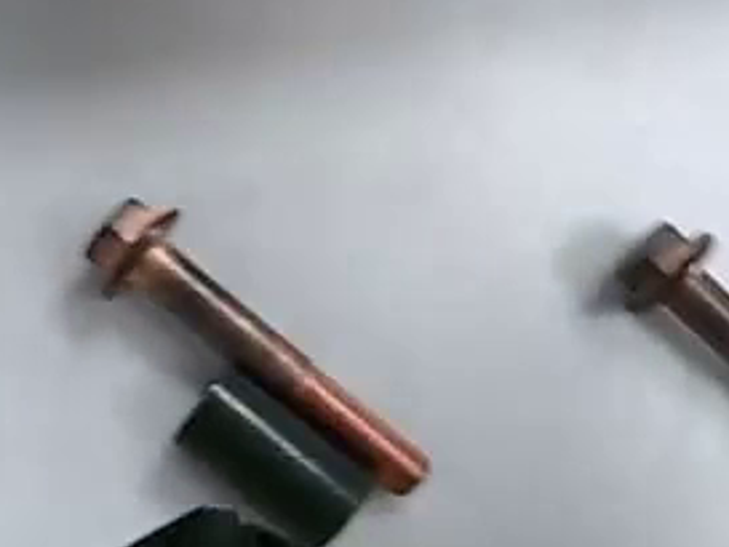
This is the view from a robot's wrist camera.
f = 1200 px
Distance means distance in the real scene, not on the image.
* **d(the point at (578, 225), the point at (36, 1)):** 0.118 m
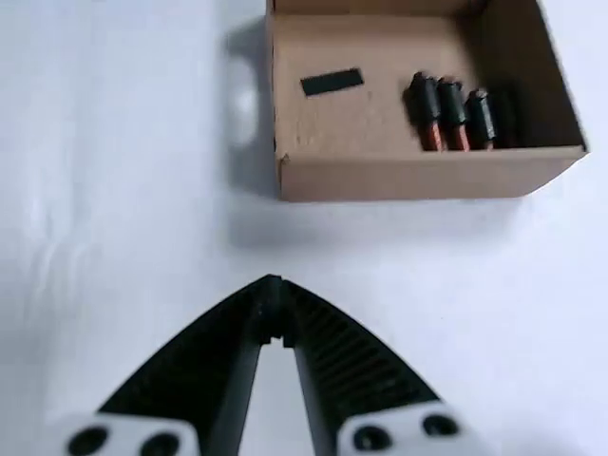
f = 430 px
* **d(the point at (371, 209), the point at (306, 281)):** 0.074 m
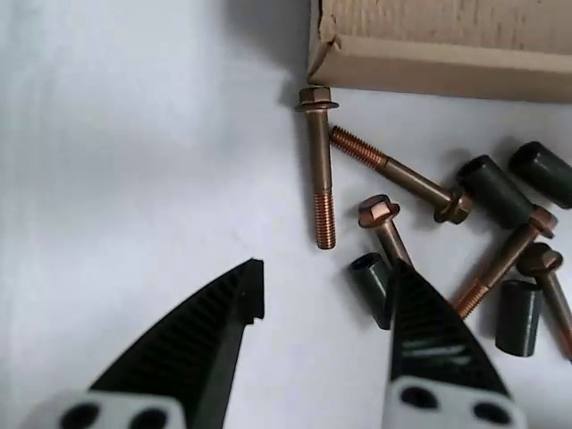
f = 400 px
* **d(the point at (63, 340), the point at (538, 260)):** 0.242 m
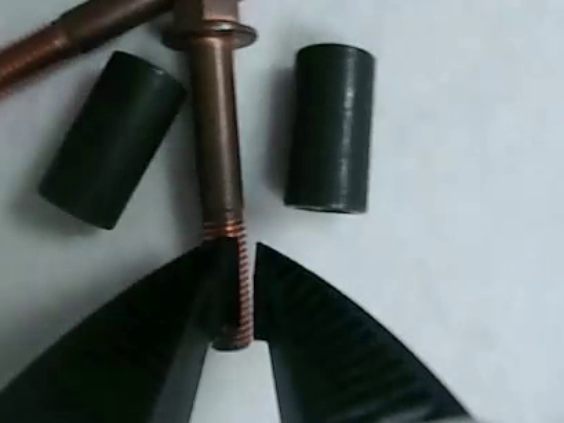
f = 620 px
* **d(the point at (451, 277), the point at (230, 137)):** 0.058 m
